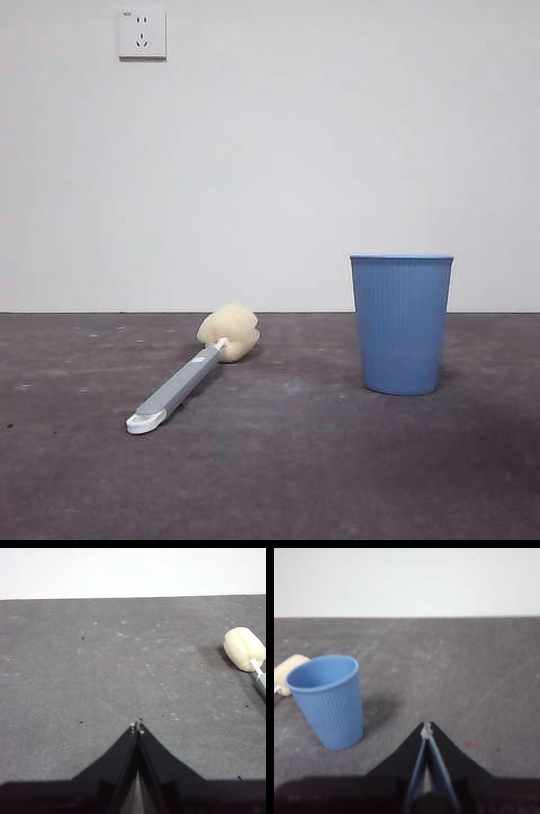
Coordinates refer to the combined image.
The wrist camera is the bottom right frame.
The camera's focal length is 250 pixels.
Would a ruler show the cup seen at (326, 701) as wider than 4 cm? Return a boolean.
True
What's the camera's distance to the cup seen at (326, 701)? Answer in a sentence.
It's 27.5 cm away.
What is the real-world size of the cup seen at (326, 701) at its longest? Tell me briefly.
About 12.2 cm, I think.
